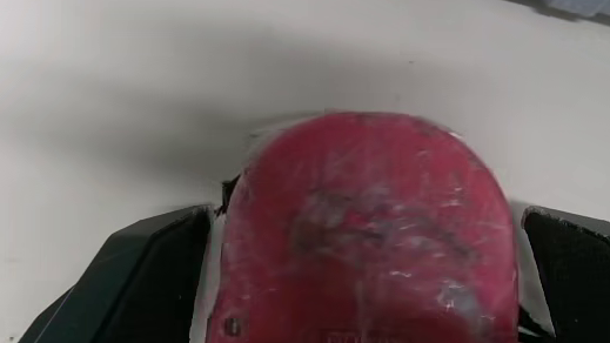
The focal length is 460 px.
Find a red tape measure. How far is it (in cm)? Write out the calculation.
Pixel: (366, 259)
Opposite edges: (223, 251), (516, 261)
Size in pixels = √((516 - 223)² + (261 - 251)²) = 293 px
Actual size ≈ 5.3 cm
Distance = focal length · actual size / size in pixels = 460 · 5.3 / 293 = 8.3 cm
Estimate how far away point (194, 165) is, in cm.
10.8
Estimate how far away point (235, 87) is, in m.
0.115
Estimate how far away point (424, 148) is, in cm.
8.8
